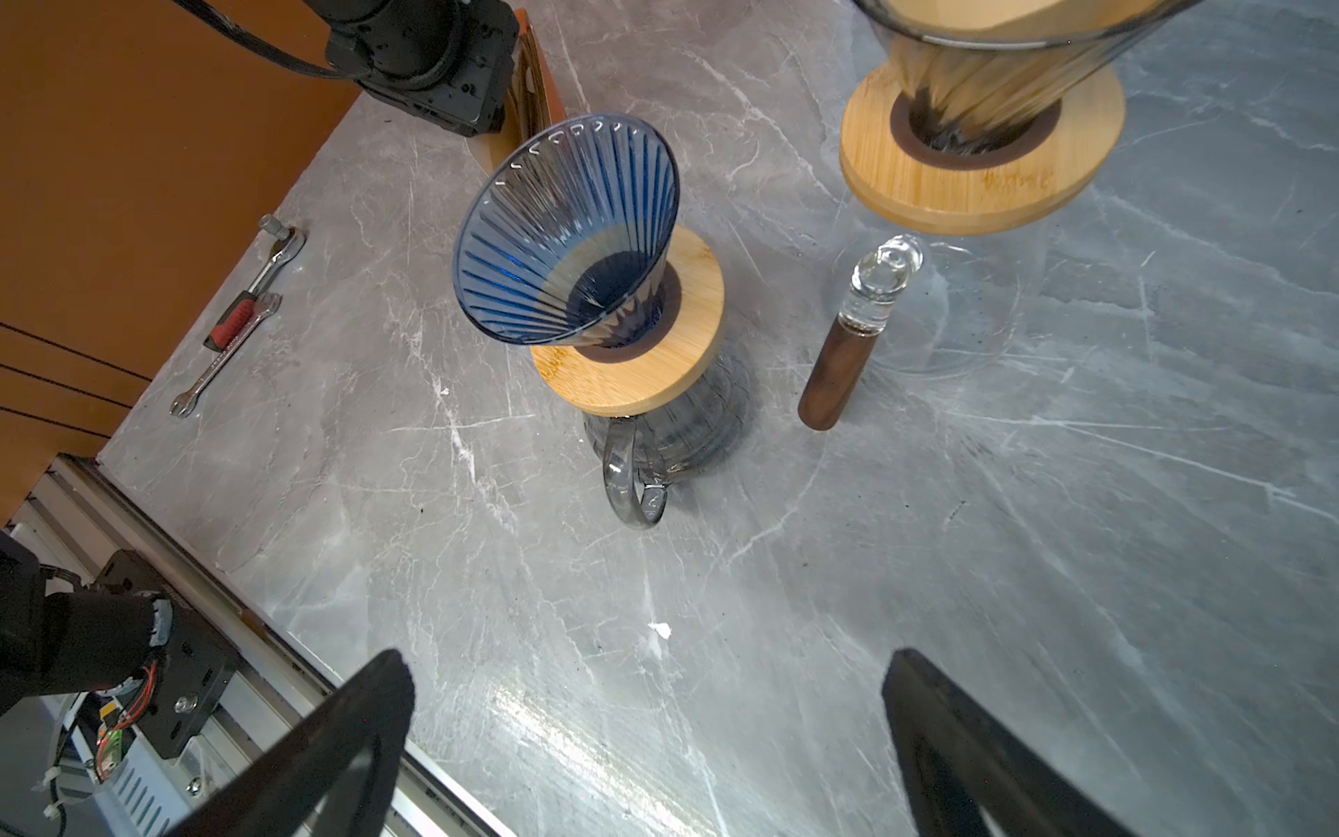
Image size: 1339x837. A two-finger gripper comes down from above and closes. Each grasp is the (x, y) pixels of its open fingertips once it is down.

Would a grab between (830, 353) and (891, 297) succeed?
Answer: No

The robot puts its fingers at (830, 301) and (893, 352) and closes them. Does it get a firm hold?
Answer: Yes

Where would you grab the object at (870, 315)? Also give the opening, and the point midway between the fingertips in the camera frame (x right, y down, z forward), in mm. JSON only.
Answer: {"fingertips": [[819, 309], [904, 356]], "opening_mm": 44, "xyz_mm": [96, -32, 219]}

